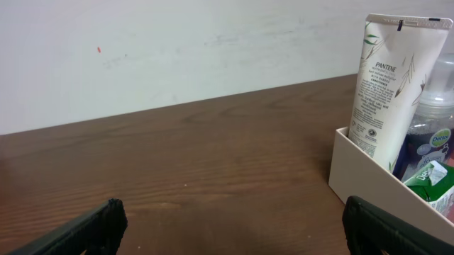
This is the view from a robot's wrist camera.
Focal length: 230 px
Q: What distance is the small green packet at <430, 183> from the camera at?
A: 214 millimetres.
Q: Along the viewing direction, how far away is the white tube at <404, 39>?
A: 187 millimetres.
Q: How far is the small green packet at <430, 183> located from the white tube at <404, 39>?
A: 135 millimetres.
